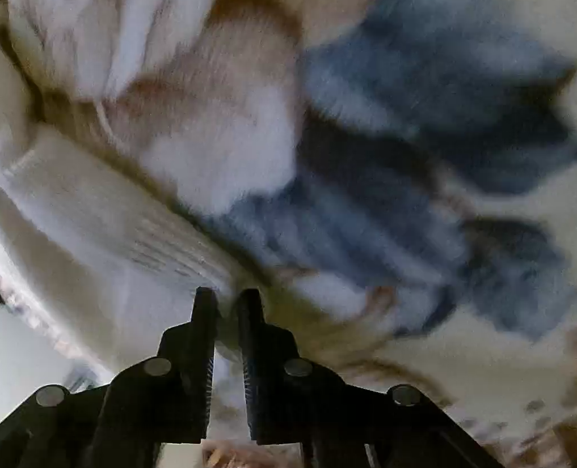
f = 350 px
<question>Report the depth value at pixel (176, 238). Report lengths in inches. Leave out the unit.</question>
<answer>5.0</answer>
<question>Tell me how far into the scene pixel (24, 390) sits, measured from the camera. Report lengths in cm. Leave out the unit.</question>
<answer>127.3</answer>
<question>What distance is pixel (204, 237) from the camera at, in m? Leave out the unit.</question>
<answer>0.131</answer>
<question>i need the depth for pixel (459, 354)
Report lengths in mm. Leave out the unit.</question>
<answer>131</answer>
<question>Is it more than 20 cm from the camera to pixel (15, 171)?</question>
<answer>no</answer>
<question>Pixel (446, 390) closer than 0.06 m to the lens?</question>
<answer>no</answer>
